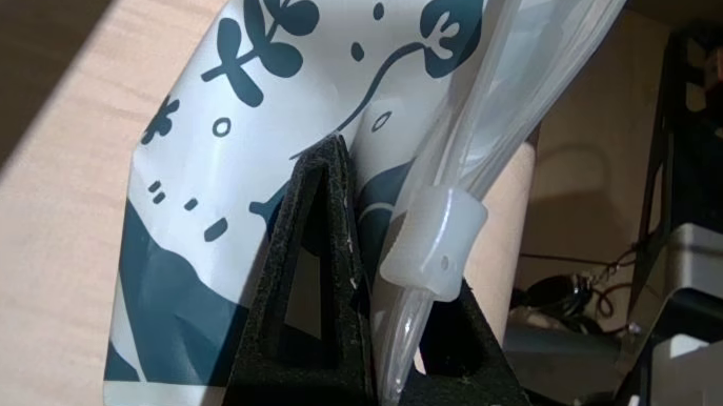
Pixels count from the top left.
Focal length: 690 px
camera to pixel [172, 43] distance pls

11.1 inches.

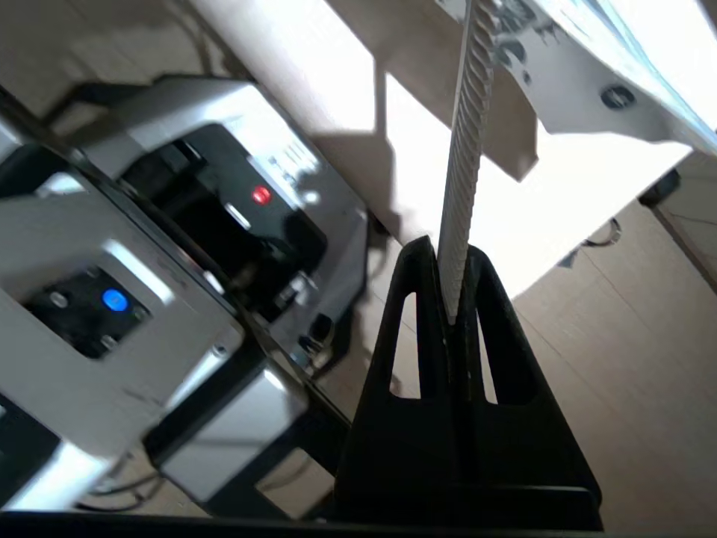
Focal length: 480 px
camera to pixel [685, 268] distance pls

40.8 inches.

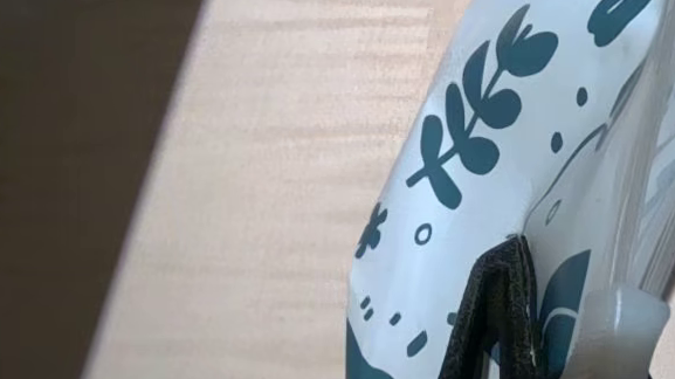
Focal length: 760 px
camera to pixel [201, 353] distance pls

8.7 inches.

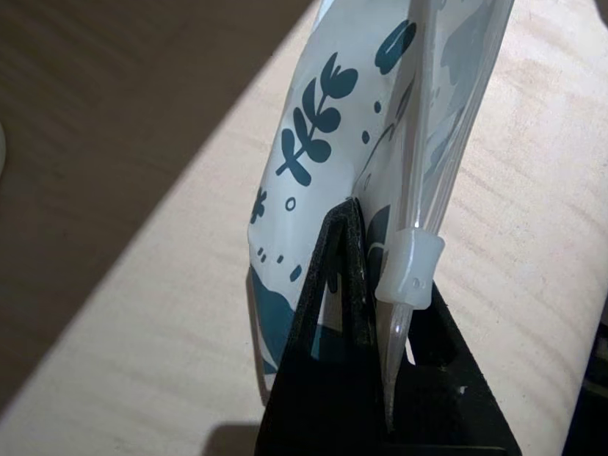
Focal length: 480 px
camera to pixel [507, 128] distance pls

9.5 inches.

